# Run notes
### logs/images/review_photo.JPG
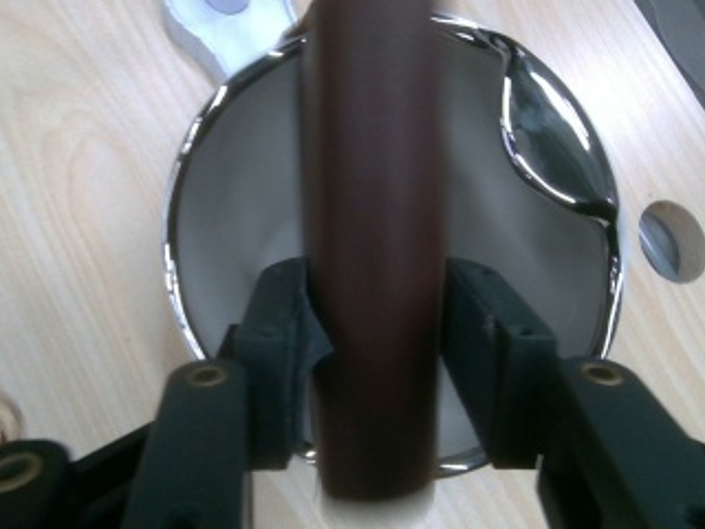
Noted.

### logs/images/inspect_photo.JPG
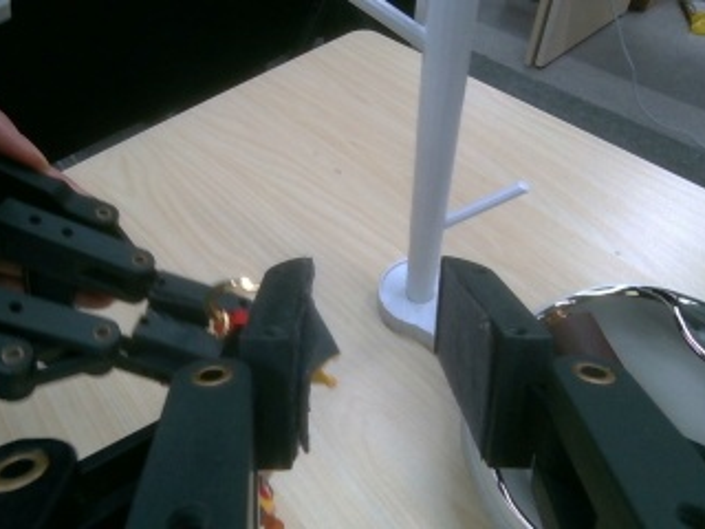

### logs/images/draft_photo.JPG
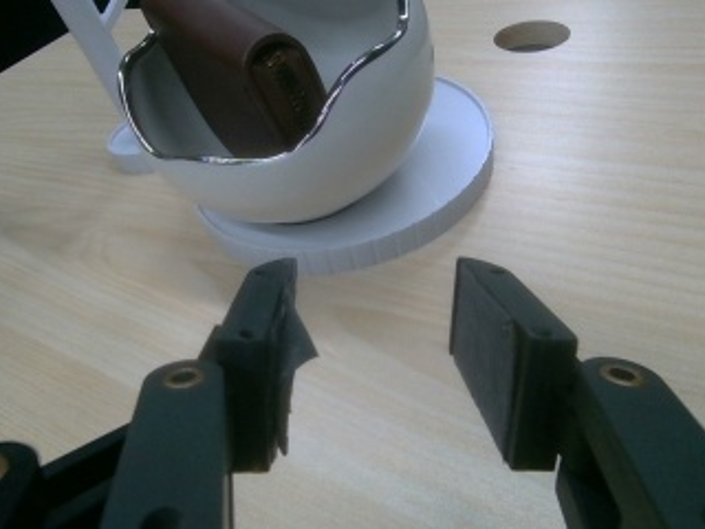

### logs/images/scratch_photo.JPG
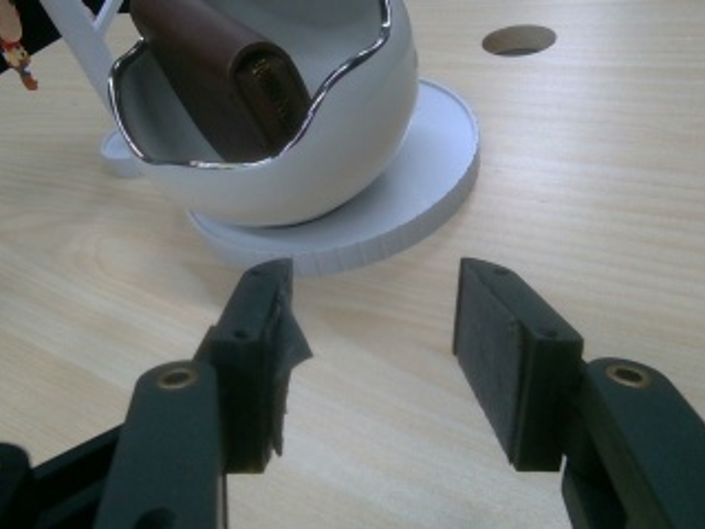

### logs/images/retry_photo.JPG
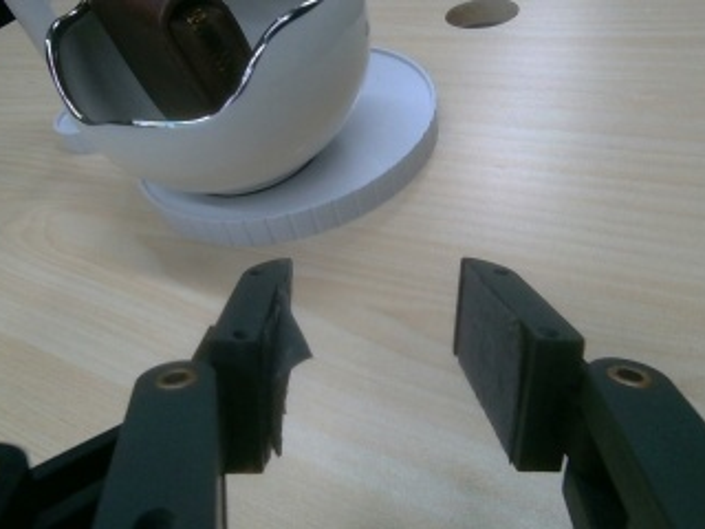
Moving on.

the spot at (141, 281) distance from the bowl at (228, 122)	96 millimeters
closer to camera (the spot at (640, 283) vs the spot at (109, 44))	The spot at (640, 283)
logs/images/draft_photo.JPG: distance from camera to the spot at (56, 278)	263 millimeters
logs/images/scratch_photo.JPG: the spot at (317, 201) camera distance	196 millimeters
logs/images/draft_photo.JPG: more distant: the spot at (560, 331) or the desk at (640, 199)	The desk at (640, 199)
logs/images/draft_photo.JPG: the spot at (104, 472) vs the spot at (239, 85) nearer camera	The spot at (104, 472)
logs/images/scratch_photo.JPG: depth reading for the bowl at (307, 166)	175 millimeters
